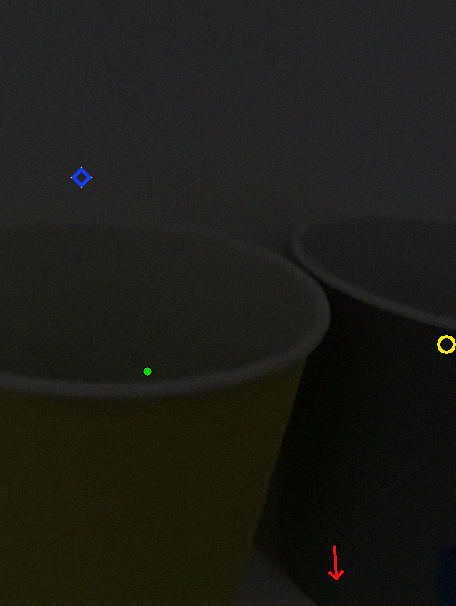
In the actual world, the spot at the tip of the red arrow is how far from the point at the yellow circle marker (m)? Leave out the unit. 0.189
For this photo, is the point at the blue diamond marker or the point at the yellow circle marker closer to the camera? point at the yellow circle marker
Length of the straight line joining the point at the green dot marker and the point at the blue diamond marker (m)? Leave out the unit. 0.122
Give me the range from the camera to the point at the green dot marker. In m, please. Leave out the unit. 0.408
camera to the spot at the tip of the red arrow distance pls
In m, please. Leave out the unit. 0.408
